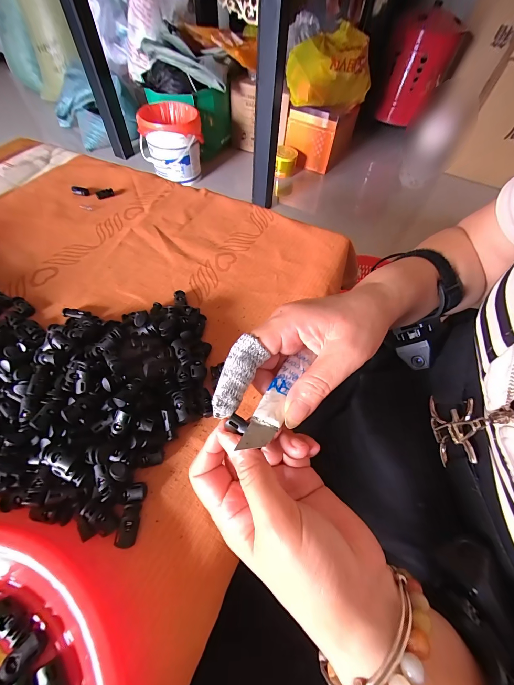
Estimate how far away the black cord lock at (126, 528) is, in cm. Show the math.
Opposite edges: (136, 502), (122, 549)
True size: about 3.5 cm
Apparent size = sqrt((136 - 122)^2 + (549 - 502)^2) = 49 px
Focal length: about 270 px
Depth = focal length * true size / apparent size = 270 * 3.5 / 49 = 19.3 cm
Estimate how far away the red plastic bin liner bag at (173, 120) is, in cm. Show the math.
Opposite edges: (135, 116), (201, 124)
True size: about 29.6 cm
Apparent size = sqrt((201 - 135)^2 + (124 - 116)^2) = 66 px
Depth = focal length * true size / apparent size = 270 * 29.6 / 66 = 121.1 cm
